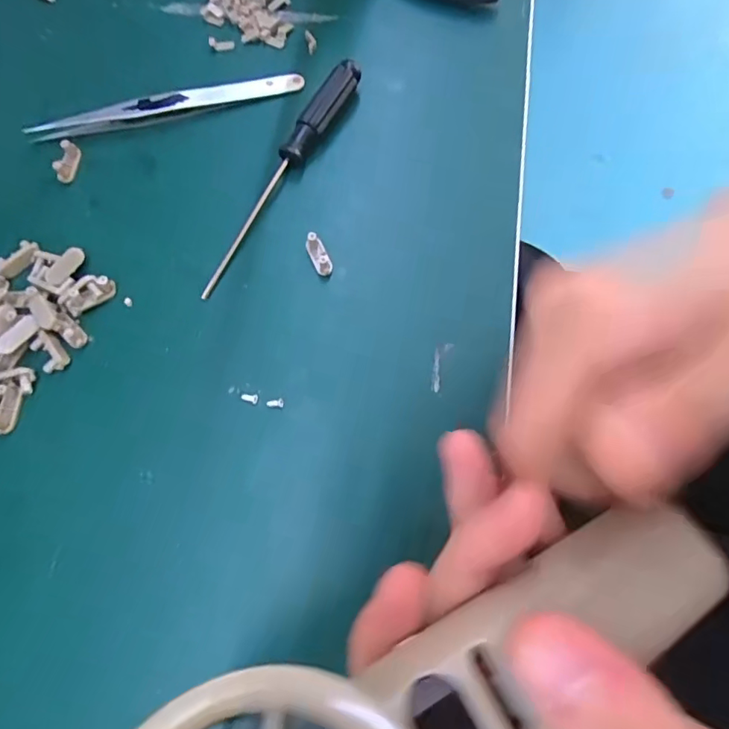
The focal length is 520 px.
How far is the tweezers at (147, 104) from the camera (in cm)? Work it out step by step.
Edges: (26, 134), (303, 77)
Real size across the view ~ 13.6 cm
Apparent size = sqrt((303 - 26)**2 + (134 - 77)**2) = 283 px
Depth = focal length * real size / apparent size = 520 * 13.6 / 283 = 25.0 cm
